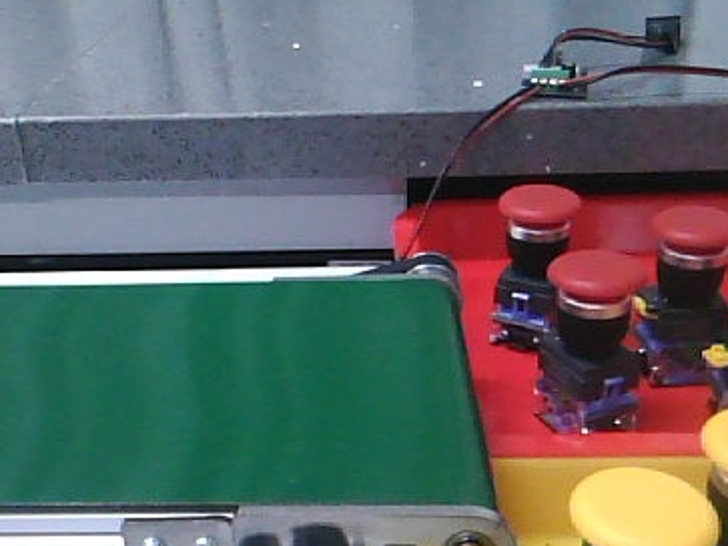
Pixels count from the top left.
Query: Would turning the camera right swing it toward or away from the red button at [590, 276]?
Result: toward
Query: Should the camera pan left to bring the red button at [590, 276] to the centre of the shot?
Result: no
